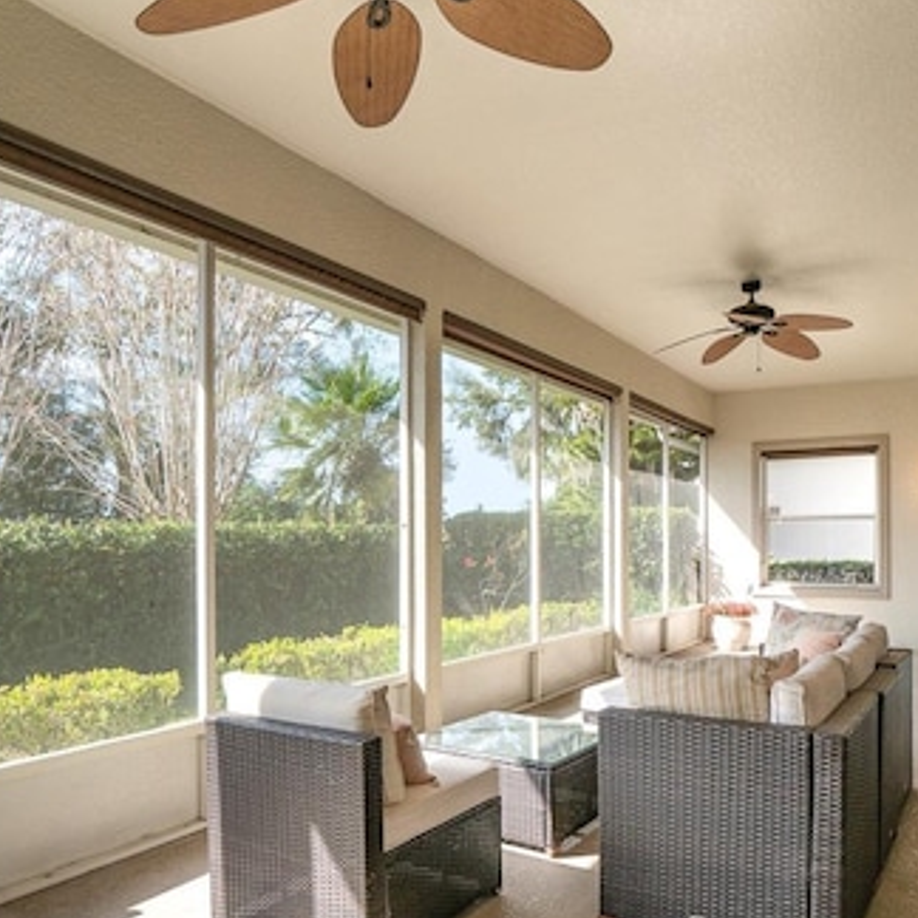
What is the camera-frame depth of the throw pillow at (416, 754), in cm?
271.9
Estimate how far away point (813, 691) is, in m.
2.418
